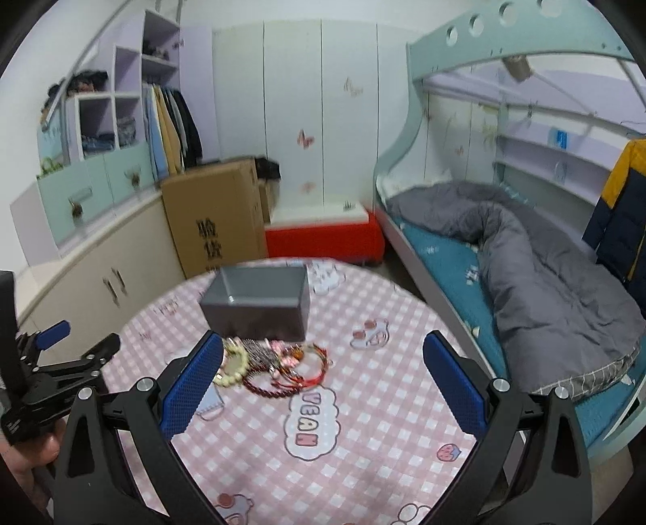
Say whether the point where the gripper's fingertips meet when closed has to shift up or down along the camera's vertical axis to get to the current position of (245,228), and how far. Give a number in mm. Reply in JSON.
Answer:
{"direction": "up", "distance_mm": 201}

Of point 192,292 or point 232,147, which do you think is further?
point 232,147

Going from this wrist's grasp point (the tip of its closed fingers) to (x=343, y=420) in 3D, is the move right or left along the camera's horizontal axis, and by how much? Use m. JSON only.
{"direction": "right", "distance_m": 0.021}

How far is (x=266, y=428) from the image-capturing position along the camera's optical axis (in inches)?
8.70

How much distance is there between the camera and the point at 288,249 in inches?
62.71

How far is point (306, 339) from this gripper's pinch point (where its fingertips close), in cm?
21.8

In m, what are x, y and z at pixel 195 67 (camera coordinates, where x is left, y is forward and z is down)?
(0.858, 1.129, -1.327)

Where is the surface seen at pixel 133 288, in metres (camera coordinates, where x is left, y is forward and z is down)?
(0.773, 0.806, 0.104)

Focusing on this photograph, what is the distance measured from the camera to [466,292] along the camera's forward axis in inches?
32.06

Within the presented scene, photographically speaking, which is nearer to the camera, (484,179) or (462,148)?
(462,148)

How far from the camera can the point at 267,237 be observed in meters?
1.54

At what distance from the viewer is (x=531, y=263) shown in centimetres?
65.0

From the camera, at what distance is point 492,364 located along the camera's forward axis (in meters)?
0.55

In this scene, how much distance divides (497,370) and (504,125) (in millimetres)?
2015

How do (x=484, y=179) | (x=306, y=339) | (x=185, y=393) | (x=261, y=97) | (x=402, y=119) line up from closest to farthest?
1. (x=185, y=393)
2. (x=306, y=339)
3. (x=261, y=97)
4. (x=402, y=119)
5. (x=484, y=179)

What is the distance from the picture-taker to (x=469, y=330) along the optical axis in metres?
0.68

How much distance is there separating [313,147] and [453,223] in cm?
106.0

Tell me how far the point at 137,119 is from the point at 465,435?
1.62 metres

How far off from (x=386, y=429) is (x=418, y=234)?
1.15 m

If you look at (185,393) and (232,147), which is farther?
(232,147)

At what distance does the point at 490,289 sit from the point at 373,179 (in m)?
1.27

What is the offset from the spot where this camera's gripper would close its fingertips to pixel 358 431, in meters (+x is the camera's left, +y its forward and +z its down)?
(-0.037, 0.085, 0.138)

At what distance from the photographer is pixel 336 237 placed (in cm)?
157.8

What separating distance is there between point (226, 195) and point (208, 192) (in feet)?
0.29

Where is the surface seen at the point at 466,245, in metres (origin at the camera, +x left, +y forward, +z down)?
(-0.733, 1.116, -0.090)

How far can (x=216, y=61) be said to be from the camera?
1190 mm

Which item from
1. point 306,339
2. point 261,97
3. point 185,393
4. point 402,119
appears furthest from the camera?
point 402,119
